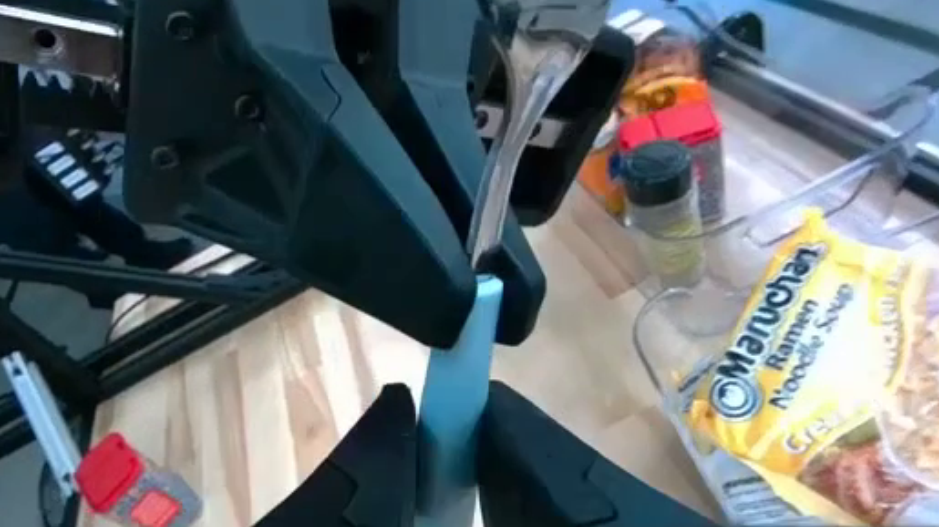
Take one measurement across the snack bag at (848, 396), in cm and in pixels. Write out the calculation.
True size ≈ 12.8 cm
Edges: (811, 514), (894, 252)
Size in the image = √((894 - 811)² + (514 - 252)²) = 275 px
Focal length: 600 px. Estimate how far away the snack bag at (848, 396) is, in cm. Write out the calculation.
Depth = focal length × true size / size in the image = 600 × 12.8 / 275 = 27.9 cm
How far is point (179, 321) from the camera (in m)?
0.670
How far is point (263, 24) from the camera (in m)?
0.097
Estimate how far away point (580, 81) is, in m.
0.171
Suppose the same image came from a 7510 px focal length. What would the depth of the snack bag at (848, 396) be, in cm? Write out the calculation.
Depth = focal length × true size / size in the image = 7510 × 12.8 / 275 = 349.6 cm
